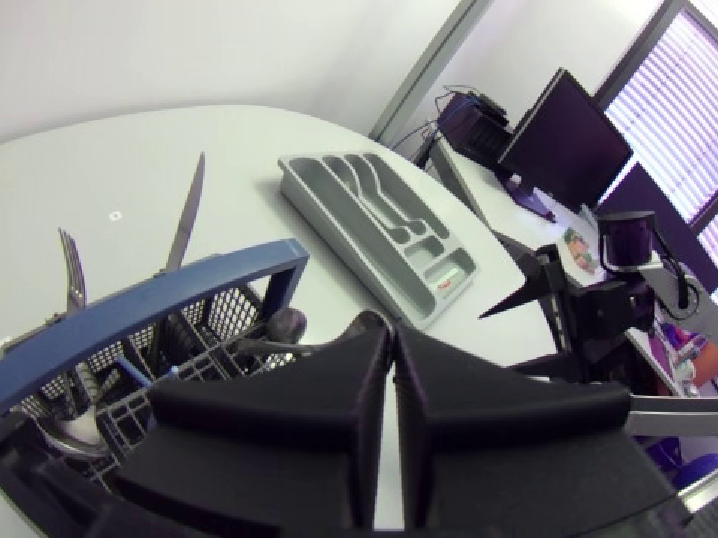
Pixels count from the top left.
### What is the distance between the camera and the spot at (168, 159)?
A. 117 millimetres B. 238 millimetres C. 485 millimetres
C

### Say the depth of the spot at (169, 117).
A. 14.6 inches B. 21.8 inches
B

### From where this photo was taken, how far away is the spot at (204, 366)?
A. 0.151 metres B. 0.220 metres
B

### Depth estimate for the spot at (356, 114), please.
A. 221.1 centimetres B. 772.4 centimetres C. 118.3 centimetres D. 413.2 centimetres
C

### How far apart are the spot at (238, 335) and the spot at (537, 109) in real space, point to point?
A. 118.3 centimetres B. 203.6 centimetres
A

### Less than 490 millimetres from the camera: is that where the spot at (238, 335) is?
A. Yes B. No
A

